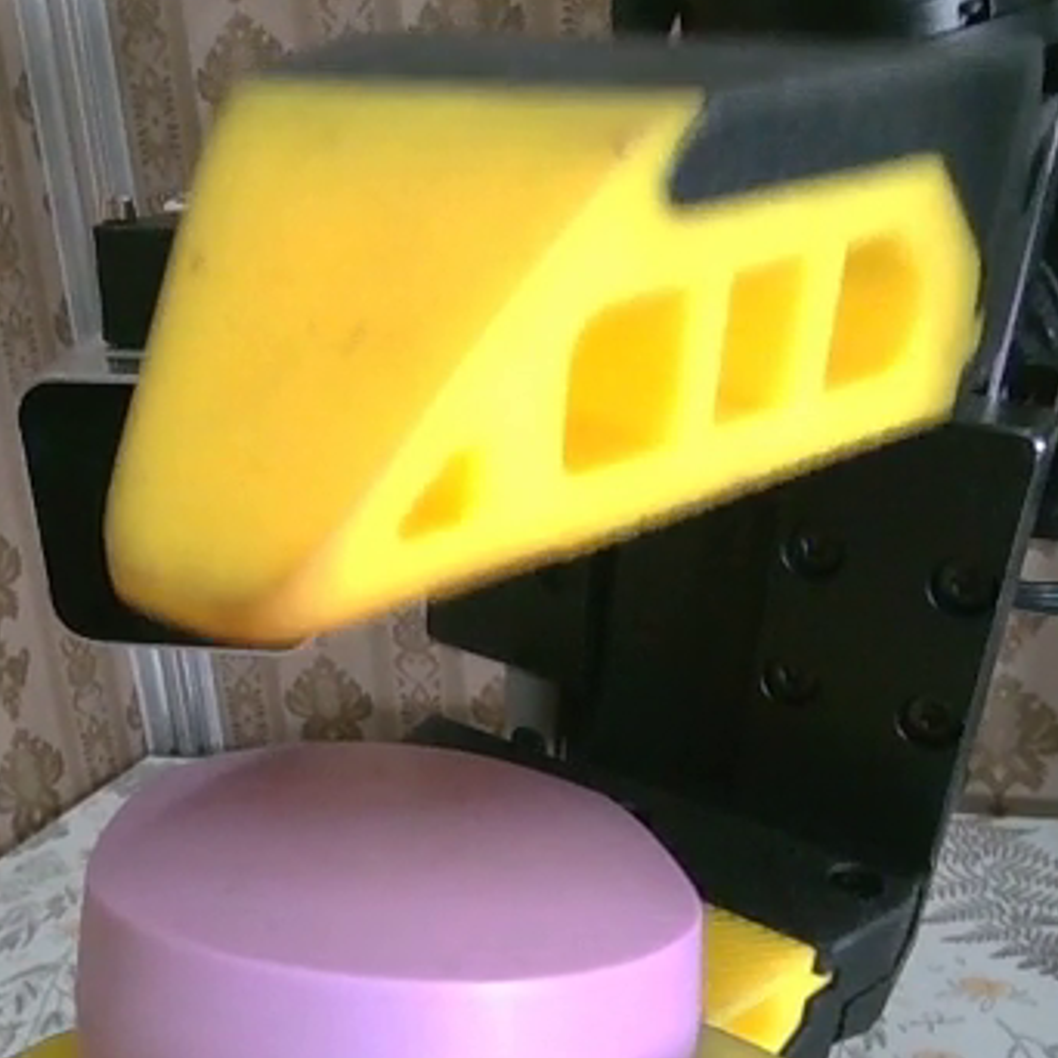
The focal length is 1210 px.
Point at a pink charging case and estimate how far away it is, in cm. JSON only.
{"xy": [394, 972], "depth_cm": 6.0}
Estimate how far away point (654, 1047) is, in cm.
6.6
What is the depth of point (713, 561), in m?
0.140
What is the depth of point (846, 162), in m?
0.075
